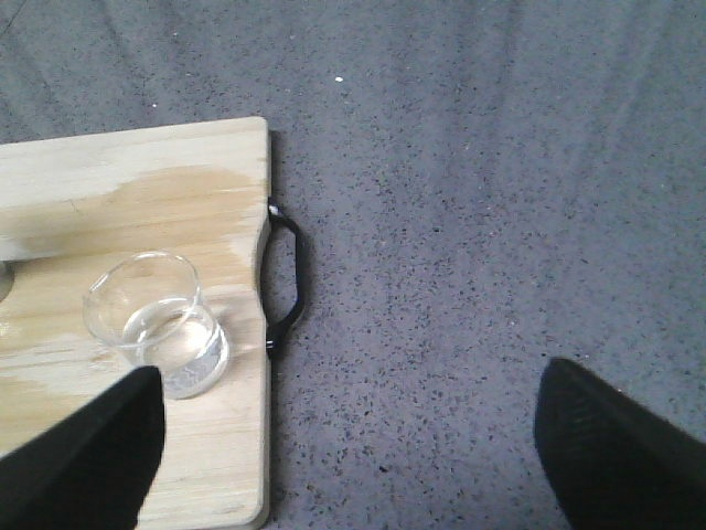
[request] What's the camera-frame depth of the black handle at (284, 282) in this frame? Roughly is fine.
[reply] Roughly 13 inches.
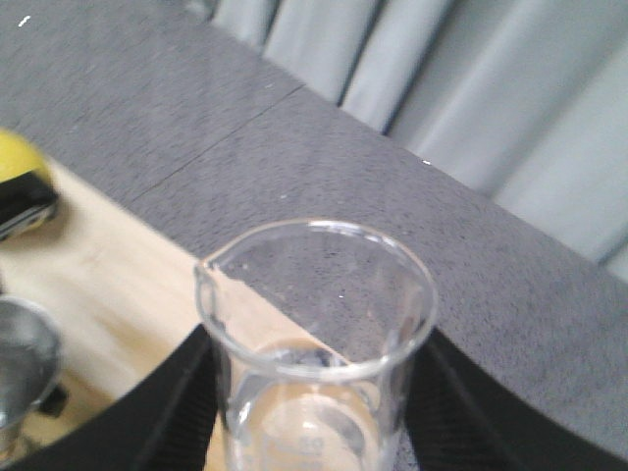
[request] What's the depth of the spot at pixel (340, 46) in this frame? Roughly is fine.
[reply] Roughly 22 inches.
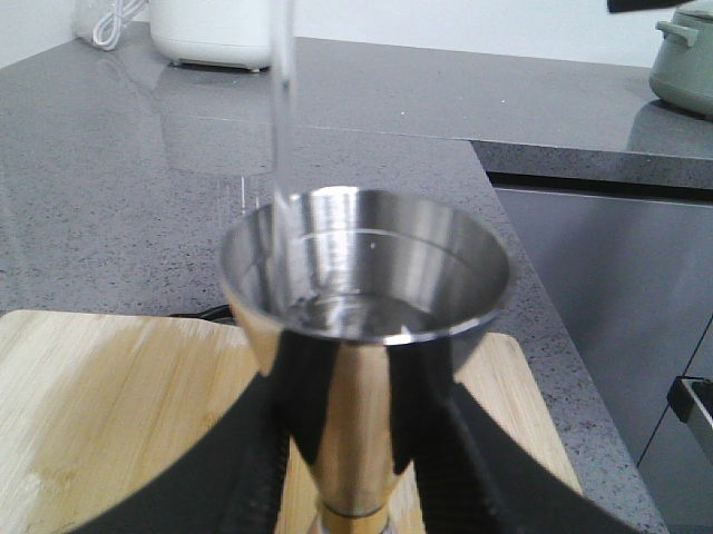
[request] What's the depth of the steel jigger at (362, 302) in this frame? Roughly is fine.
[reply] Roughly 5 inches.
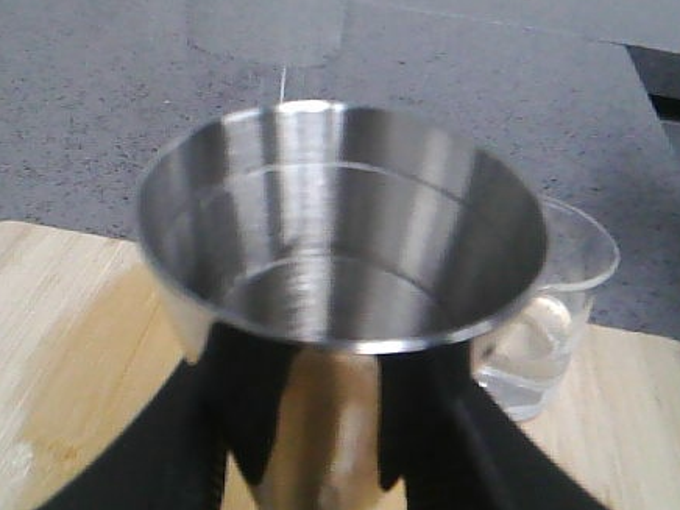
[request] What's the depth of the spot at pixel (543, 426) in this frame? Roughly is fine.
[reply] Roughly 10 inches.
